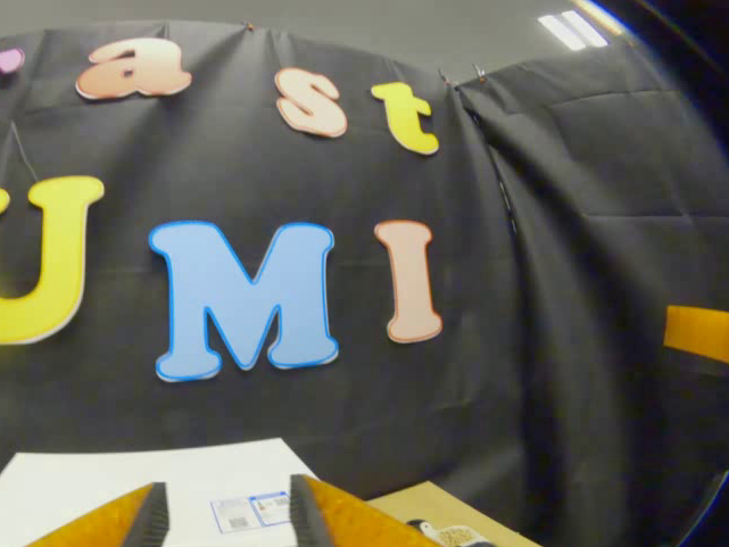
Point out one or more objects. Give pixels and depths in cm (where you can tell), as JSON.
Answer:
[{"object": "white microwave oven", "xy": [135, 482]}, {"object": "small label", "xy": [242, 514], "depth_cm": 28.5}]

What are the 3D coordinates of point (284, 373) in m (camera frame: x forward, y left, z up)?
(0.649, 0.145, -0.214)

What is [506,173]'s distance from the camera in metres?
1.10

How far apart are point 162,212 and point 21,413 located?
1.598ft

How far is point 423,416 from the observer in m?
0.82

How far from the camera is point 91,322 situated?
462 millimetres

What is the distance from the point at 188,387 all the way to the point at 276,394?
171 mm

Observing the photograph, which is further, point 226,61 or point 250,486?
point 226,61

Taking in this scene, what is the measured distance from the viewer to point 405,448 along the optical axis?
77.9cm

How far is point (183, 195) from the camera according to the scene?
0.61 metres

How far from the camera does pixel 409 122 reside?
102.3 centimetres

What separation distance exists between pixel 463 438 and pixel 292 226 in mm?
741

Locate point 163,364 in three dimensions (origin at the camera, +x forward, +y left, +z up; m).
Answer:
(0.523, 0.333, -0.173)

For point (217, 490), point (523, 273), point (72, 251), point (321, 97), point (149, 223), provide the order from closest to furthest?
point (217, 490)
point (72, 251)
point (149, 223)
point (321, 97)
point (523, 273)

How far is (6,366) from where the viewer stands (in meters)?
0.34

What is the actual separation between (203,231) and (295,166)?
277mm

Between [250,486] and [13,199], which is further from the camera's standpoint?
[13,199]

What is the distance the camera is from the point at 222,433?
55.4 centimetres
